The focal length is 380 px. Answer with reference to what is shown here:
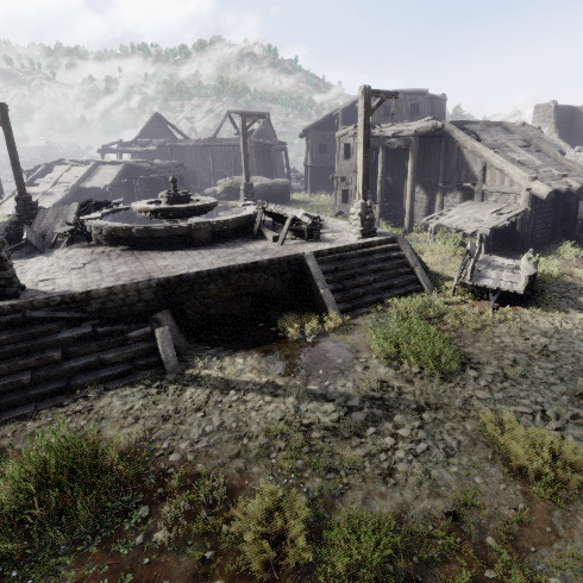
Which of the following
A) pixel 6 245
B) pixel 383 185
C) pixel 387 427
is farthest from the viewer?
pixel 383 185

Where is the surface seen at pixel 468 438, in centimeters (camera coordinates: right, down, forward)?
(287, 235, 615)

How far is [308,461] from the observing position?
5921 mm

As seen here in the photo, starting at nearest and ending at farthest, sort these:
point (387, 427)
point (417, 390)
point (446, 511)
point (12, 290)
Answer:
1. point (446, 511)
2. point (387, 427)
3. point (417, 390)
4. point (12, 290)

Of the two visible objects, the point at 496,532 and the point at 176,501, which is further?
the point at 176,501

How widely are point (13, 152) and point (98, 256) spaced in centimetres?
822

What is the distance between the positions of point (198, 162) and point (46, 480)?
39026mm

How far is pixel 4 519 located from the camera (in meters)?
5.32

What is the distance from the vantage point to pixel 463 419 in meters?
6.56

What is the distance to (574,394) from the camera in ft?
23.0

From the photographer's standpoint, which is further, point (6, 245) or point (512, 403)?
point (6, 245)

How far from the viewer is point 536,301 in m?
10.9

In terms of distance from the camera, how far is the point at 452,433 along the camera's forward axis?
6.27 m

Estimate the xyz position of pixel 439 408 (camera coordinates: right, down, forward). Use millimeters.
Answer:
(2684, 2086, 6851)

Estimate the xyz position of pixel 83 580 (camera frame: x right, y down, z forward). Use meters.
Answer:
(-2.26, 3.15, 4.58)

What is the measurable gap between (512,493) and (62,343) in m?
8.30

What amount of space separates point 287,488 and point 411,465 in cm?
184

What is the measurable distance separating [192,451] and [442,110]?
34.4m

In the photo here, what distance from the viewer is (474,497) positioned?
16.9 feet

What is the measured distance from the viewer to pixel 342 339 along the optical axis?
9.39 meters

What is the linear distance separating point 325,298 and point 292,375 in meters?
3.00

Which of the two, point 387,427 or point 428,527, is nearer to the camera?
point 428,527

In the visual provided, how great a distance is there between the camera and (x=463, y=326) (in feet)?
31.4
